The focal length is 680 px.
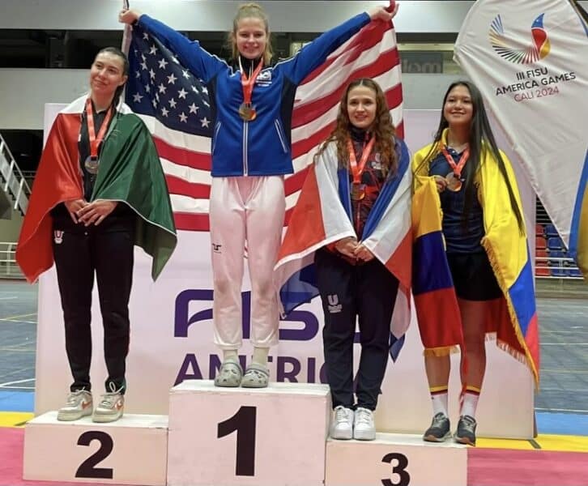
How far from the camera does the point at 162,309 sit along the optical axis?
3.79m

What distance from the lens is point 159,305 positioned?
149 inches

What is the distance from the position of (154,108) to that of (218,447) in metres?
1.74

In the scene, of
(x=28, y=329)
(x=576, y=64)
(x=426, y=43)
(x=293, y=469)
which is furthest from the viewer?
(x=426, y=43)

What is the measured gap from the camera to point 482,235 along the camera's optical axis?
271 centimetres

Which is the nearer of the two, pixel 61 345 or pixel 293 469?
pixel 293 469

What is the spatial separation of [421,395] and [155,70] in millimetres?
2176

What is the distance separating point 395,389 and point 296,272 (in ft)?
4.26

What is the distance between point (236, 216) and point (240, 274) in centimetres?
23

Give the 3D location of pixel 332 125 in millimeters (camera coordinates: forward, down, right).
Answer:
(3469, -597, 196)

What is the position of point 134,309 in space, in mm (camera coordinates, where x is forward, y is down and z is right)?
(3795, 368, -888)

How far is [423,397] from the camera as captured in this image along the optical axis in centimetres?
366

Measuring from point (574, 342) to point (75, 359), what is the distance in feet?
21.3

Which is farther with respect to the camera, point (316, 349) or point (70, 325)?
point (316, 349)

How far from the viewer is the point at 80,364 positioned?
8.87ft

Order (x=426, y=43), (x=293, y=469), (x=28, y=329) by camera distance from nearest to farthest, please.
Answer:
(x=293, y=469) → (x=28, y=329) → (x=426, y=43)

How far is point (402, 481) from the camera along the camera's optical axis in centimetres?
245

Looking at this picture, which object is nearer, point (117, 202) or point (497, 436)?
point (117, 202)

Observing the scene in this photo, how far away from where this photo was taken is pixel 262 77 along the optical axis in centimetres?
273

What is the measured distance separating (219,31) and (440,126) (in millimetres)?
11662

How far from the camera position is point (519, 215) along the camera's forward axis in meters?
2.71

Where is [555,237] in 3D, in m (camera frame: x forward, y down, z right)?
(16.50, -0.13, 6.33)

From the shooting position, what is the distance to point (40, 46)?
18406 millimetres
